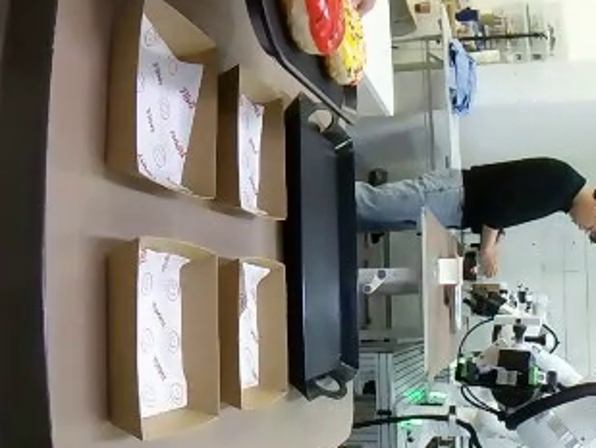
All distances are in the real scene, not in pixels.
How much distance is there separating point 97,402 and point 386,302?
7.375 feet

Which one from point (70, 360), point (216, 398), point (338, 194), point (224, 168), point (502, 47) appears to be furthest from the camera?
point (502, 47)

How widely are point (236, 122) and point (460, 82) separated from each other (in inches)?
134.72

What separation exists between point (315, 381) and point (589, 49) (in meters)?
4.263

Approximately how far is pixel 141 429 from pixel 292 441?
0.404 metres

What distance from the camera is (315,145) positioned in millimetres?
983

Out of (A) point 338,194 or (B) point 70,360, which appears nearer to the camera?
(B) point 70,360

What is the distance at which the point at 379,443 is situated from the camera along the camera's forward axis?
7.998 feet

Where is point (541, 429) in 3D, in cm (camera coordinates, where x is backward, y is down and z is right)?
(-96.6, 30.2, 36.3)

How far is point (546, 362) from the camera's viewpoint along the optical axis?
1002 millimetres

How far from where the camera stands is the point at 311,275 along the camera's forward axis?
0.930m

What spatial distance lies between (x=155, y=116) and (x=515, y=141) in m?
4.538

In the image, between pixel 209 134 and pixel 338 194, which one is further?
pixel 338 194

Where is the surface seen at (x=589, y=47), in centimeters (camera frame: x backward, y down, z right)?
(-442.0, -126.5, 195.3)

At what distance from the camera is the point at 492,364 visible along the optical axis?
102.0 centimetres

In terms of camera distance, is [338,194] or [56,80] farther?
[338,194]

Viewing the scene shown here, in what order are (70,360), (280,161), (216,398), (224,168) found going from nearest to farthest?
(70,360)
(216,398)
(224,168)
(280,161)

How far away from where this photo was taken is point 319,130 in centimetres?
101.7

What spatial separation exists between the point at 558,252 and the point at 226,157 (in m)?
4.346

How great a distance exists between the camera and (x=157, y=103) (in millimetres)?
569

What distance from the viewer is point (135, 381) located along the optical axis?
1.537 ft

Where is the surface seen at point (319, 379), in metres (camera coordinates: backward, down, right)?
(-0.932, 0.210, 0.028)

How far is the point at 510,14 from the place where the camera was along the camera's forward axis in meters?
4.651
